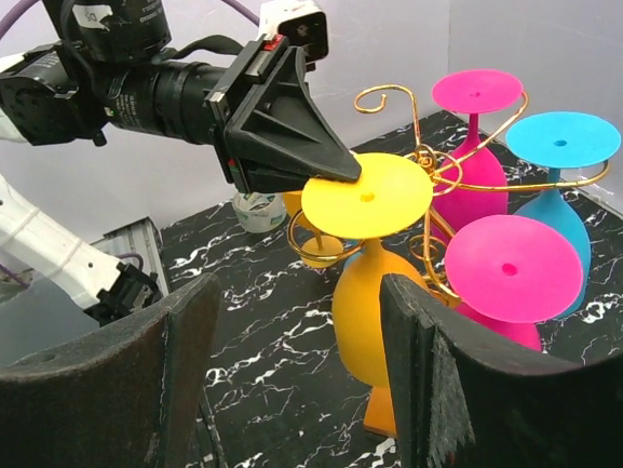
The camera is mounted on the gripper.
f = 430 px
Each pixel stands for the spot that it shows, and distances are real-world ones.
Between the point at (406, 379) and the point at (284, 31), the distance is 29 centimetres.
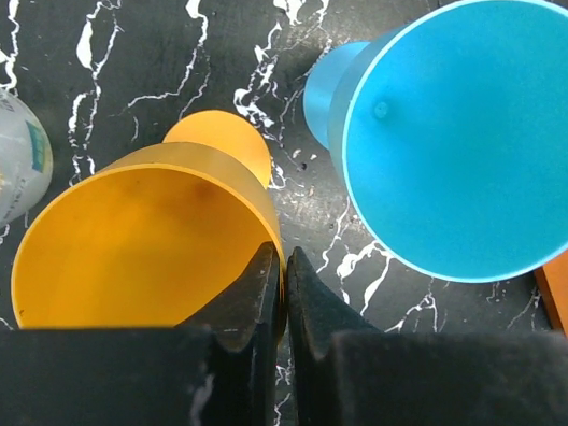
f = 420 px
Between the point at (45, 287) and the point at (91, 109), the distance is 16 centimetres.
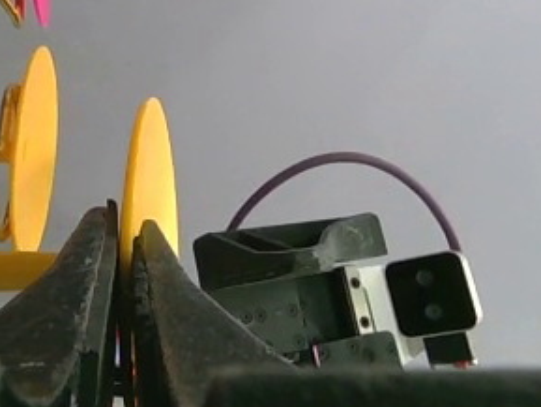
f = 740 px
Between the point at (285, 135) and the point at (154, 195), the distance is 70 centimetres.
